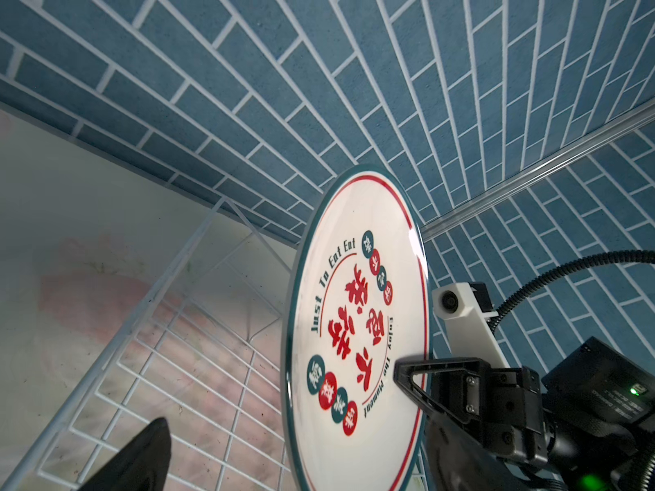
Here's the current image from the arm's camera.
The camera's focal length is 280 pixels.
<question>Depth reading at the surface at (103,23)?</question>
<answer>That's 255 mm.</answer>
<question>Depth reading at the surface at (303,320)?</question>
<answer>That's 113 mm.</answer>
<question>Depth reading at the surface at (18,34)?</question>
<answer>That's 237 mm.</answer>
<question>Depth reading at the surface at (73,149)?</question>
<answer>That's 287 mm.</answer>
